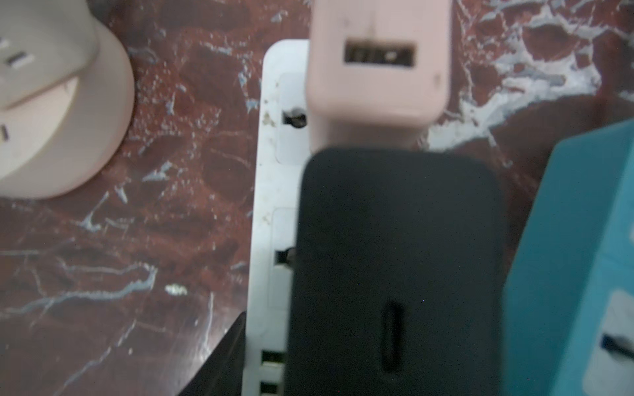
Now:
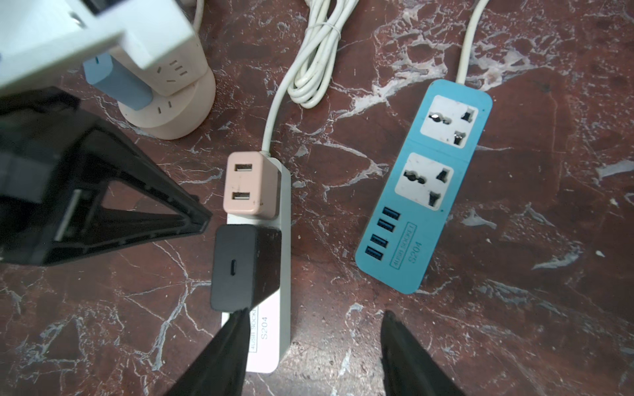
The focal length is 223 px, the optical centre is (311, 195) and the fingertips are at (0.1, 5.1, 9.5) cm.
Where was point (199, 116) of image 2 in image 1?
[100, 149]
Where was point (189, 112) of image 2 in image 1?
[69, 140]
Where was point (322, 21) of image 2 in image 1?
out of view
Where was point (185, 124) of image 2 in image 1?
[67, 167]
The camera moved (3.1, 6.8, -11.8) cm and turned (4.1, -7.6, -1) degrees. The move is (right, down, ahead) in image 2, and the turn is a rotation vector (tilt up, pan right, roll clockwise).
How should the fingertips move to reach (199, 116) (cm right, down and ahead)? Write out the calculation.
Same point in image 1: (100, 149)
Lens distortion: small
Corrected for the turn = (100, 149) rotated by (-4.1, 7.6, 1) degrees = (153, 166)
Parallax in y = 166 - 116 = 50 px
Pixels from centre = 166 - 195 = -29 px
Depth = (focal length * move down - pixels from centre * move ahead) / parallax = (223 * 6.8 - (-29) * (-11.8)) / 50 = (1516.4 - 342.2) / 50 = 1174.2 / 50 = 23.5 cm
Right of the camera ≈ -11.8 cm
Down from the camera ≈ -7.8 cm
Offset = (right, down, depth) - fingertips = (-11.8, -7.8, 23.5) - (0.1, 5.1, 9.5) = (-11.9, -12.9, 14.0) cm
Is that point where the fingertips would close? no
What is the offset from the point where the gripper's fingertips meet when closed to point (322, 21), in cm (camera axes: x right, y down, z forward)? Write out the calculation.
Same point in image 1: out of view, so can't triangulate
Depth ≈ 21.7 cm
Right of the camera ≈ 1.0 cm
Down from the camera ≈ -15.8 cm
Offset = (right, down, depth) - fingertips = (1.0, -15.8, 21.7) - (0.1, 5.1, 9.5) = (0.9, -20.9, 12.2) cm
Is that point where the fingertips would close? no
